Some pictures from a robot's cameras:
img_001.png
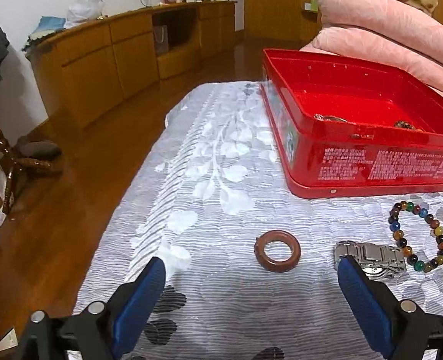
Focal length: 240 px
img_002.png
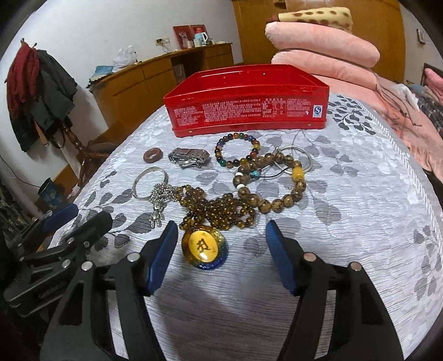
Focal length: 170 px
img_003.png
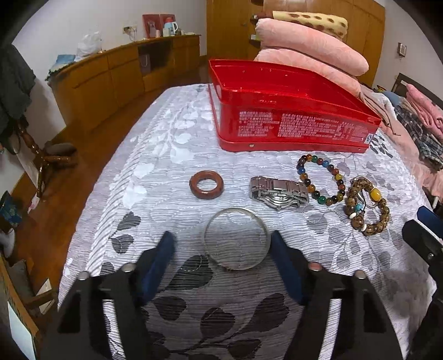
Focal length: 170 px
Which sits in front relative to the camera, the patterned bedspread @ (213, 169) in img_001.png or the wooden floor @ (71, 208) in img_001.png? the patterned bedspread
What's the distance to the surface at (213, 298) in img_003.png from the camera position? 0.092 metres
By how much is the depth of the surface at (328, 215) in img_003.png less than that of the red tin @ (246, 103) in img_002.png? 0.076 metres
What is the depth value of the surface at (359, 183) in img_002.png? 0.141 metres
